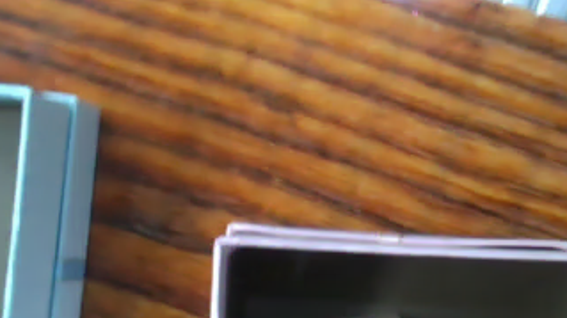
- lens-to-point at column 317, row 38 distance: 375 mm.
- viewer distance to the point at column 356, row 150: 369 mm.
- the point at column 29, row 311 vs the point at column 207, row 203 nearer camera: The point at column 29, row 311.
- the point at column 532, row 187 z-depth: 358 mm.
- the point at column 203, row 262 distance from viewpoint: 374 mm.
